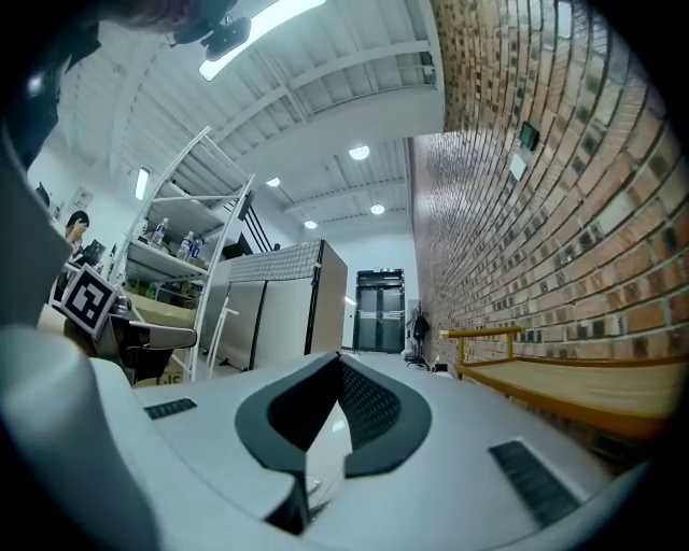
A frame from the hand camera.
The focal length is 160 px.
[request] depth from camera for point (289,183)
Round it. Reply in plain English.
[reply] Point (289,183) sits about 19 feet away.
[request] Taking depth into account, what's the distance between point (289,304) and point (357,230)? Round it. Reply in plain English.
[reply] About 19 feet apart.
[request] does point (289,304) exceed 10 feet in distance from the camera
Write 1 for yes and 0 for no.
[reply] 0
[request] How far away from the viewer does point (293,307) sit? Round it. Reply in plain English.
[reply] Maybe 6 feet.
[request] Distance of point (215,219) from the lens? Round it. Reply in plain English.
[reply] Depth: 3 feet.
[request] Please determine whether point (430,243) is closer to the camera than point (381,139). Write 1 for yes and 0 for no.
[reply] 0
